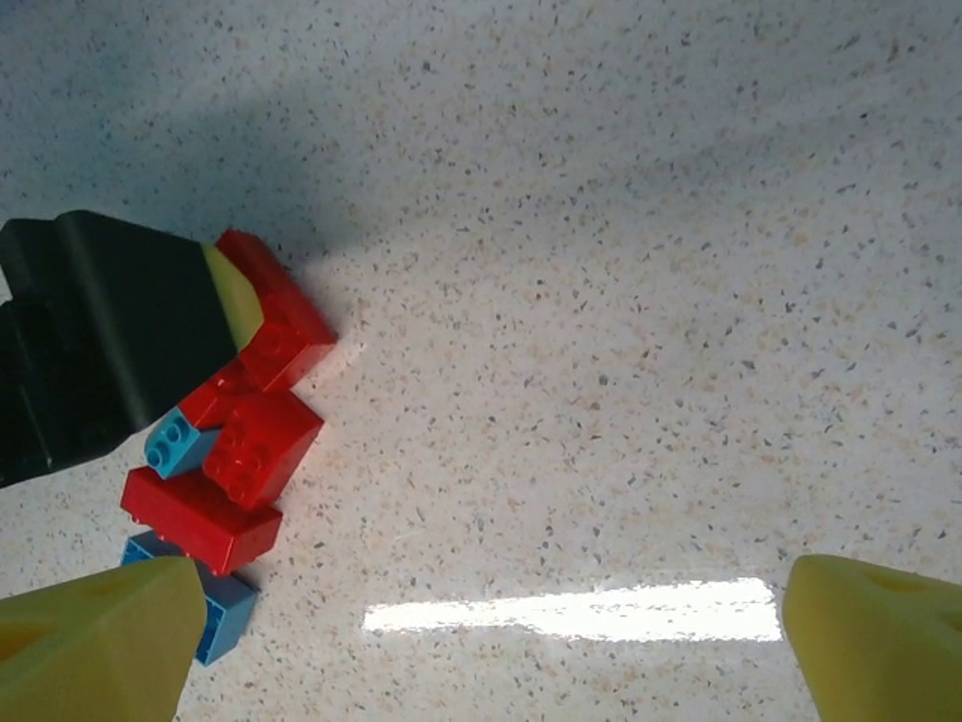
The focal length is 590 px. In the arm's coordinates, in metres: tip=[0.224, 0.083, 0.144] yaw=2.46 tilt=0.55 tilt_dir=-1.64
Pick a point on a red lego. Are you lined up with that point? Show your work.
Red lego: at (265, 439)
Going straight down, the gripper lands at: (610, 453)
Gap right in the picture: about -0.143 m
Gap up in the picture: about 0.003 m
Picture right, in the arm's axes = (cos(yaw), sin(yaw)) = (cos(2.46), sin(2.46)) = (-0.777, 0.630)
Picture up, in the arm's axes = (-sin(yaw), cos(yaw)) = (-0.630, -0.777)
Move = gap right * picture right + gap up * picture up = -0.143 * (-0.777, 0.630) + 0.003 * (-0.630, -0.777) = (0.109, -0.092) m
New position = tip + move = (0.224, 0.083) + (0.109, -0.092) = (0.333, -0.009) m
Distance to move = sqrt(0.109^2 + (-0.092)^2) = 0.143 m
Lined up (within 0.02 m)? 0.143 >= 0.02, so no
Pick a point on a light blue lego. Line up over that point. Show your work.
Light blue lego: at (175, 450)
Going straight down, the gripper lands at: (610, 453)
Gap right in the picture: about -0.182 m
Gap up in the picture: about -0.002 m
Picture right, in the arm's axes = (cos(yaw), sin(yaw)) = (cos(2.46), sin(2.46)) = (-0.777, 0.630)
Picture up, in the arm's axes = (-sin(yaw), cos(yaw)) = (-0.630, -0.777)
Move = gap right * picture right + gap up * picture up = -0.182 * (-0.777, 0.630) + (-0.002) * (-0.630, -0.777) = (0.143, -0.113) m
New position = tip + move = (0.224, 0.083) + (0.143, -0.113) = (0.367, -0.030) m
Distance to move = sqrt(0.143^2 + (-0.113)^2) = 0.182 m
Lined up before moving (within 0.02 m)? 0.182 >= 0.02, so no
